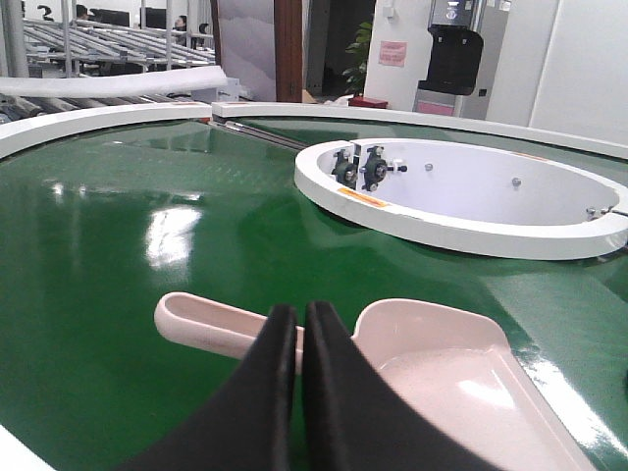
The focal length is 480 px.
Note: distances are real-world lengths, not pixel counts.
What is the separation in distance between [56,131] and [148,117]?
283mm

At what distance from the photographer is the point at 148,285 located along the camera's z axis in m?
0.479

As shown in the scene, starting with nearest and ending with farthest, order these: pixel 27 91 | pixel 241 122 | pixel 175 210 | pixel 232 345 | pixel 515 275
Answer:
1. pixel 232 345
2. pixel 515 275
3. pixel 175 210
4. pixel 241 122
5. pixel 27 91

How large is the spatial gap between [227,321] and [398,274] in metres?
0.308

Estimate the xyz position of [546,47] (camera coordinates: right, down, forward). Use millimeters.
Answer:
(1679, -1137, 3311)

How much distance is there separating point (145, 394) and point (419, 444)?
0.316 m

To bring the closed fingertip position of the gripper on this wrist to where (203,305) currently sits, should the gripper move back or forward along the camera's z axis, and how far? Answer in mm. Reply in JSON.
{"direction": "forward", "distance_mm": 167}

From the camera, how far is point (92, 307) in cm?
43.4

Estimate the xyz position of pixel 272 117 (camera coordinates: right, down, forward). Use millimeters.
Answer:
(-86, -308, 1534)

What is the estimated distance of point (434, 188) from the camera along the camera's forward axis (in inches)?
45.78

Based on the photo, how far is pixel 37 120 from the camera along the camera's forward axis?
0.961m

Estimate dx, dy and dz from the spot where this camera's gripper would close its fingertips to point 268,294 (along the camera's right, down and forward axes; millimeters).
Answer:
(-32, 51, 366)

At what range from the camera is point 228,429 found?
0.230 ft

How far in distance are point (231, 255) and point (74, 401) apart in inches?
10.07

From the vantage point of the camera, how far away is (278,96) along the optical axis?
6.584 ft

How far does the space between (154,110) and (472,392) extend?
1.074 meters

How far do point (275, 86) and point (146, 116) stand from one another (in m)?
0.887

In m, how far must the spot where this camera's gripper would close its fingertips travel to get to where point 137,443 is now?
0.236

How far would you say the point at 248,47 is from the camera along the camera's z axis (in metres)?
2.054

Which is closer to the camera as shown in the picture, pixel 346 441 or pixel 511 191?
pixel 346 441

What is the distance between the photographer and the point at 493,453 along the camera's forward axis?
31.7 centimetres

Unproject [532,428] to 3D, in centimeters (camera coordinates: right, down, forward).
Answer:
(16.3, 15.0, 34.1)

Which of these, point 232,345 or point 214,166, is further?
point 214,166

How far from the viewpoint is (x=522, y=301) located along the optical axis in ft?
1.707

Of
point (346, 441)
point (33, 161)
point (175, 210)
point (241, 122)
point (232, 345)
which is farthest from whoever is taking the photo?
point (241, 122)

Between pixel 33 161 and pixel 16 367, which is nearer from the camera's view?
pixel 16 367

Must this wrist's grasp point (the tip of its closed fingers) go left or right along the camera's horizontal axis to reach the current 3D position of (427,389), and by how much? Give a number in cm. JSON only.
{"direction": "right", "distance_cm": 9.6}
